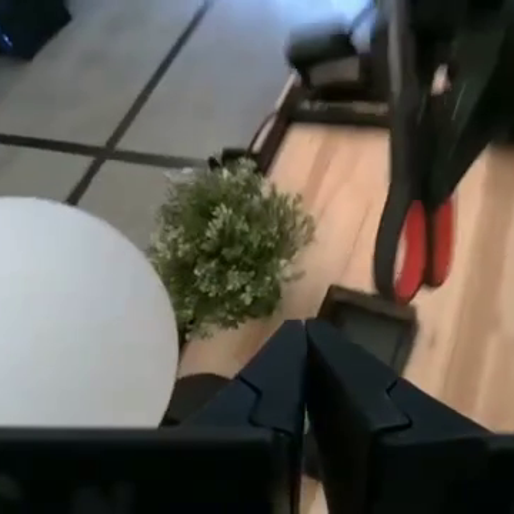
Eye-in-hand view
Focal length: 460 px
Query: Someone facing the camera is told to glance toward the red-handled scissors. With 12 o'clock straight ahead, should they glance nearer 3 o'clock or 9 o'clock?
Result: 9 o'clock
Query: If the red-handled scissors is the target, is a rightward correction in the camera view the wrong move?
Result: no
